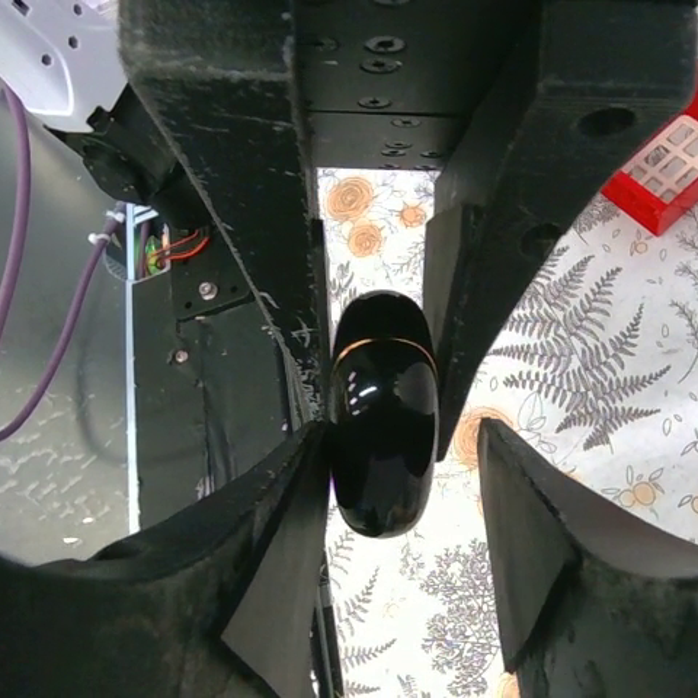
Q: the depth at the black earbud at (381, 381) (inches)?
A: approximately 4.9 inches
